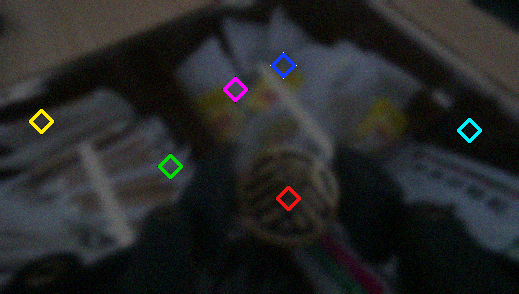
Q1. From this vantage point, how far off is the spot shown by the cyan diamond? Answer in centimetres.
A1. 15

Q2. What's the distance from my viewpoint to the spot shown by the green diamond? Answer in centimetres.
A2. 14

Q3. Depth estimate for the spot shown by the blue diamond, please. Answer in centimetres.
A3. 17

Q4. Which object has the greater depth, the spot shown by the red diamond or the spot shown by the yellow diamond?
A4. spot shown by the yellow diamond

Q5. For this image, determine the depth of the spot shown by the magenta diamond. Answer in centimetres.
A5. 16

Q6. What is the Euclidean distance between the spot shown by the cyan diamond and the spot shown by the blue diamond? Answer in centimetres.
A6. 11

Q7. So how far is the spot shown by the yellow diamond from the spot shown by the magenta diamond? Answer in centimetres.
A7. 10

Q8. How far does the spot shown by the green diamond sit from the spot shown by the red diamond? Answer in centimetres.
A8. 7

